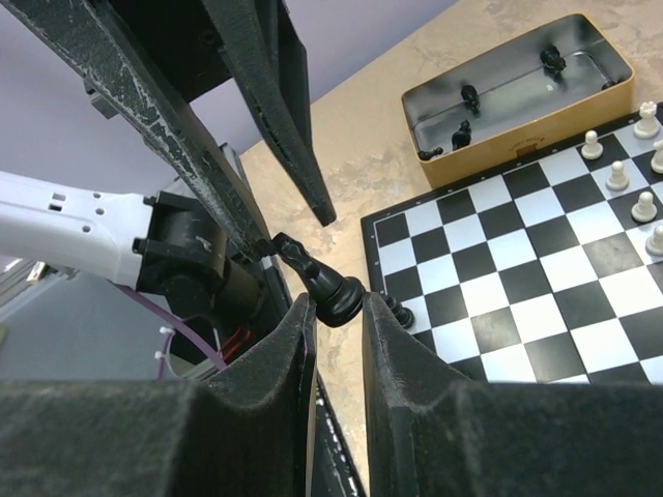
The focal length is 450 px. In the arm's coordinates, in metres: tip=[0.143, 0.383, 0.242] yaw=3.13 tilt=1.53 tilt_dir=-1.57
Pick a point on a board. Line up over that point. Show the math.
Board: at (509, 254)
Going straight down, the gripper lands at: (340, 301)
Gap right in the image ≈ 0.048 m
Gap up in the image ≈ 0.141 m
Image right, in the arm's axes = (cos(yaw), sin(yaw)) = (cos(3.13), sin(3.13)) = (-1.000, 0.012)
Image up, in the arm's axes = (-sin(yaw), cos(yaw)) = (-0.012, -1.000)
Move = gap right * image right + gap up * image up = 0.048 * (-1.000, 0.012) + 0.141 * (-0.012, -1.000) = (-0.050, -0.140) m
New position = tip + move = (0.143, 0.383) + (-0.050, -0.140) = (0.093, 0.243) m
Length of the move = sqrt((-0.050)^2 + (-0.140)^2) = 0.149 m
Lined up already (within 0.02 m)? 0.149 >= 0.02, so no
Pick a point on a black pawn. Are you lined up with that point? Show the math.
Black pawn: at (460, 134)
Going straight down, the gripper lands at: (340, 301)
Gap right in the image ≈ 0.034 m
Gap up in the image ≈ 0.288 m
Image right, in the arm's axes = (cos(yaw), sin(yaw)) = (cos(3.13), sin(3.13)) = (-1.000, 0.012)
Image up, in the arm's axes = (-sin(yaw), cos(yaw)) = (-0.012, -1.000)
Move = gap right * image right + gap up * image up = 0.034 * (-1.000, 0.012) + 0.288 * (-0.012, -1.000) = (-0.037, -0.288) m
New position = tip + move = (0.143, 0.383) + (-0.037, -0.288) = (0.106, 0.095) m
Length of the move = sqrt((-0.037)^2 + (-0.288)^2) = 0.290 m
Lined up (within 0.02 m)? 0.290 >= 0.02, so no
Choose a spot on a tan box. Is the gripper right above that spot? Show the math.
Tan box: at (515, 78)
Going straight down, the gripper lands at: (340, 301)
Gap right in the image ≈ 0.101 m
Gap up in the image ≈ 0.358 m
Image right, in the arm's axes = (cos(yaw), sin(yaw)) = (cos(3.13), sin(3.13)) = (-1.000, 0.012)
Image up, in the arm's axes = (-sin(yaw), cos(yaw)) = (-0.012, -1.000)
Move = gap right * image right + gap up * image up = 0.101 * (-1.000, 0.012) + 0.358 * (-0.012, -1.000) = (-0.105, -0.357) m
New position = tip + move = (0.143, 0.383) + (-0.105, -0.357) = (0.038, 0.026) m
Length of the move = sqrt((-0.105)^2 + (-0.357)^2) = 0.372 m
Lined up (within 0.02 m)? 0.372 >= 0.02, so no
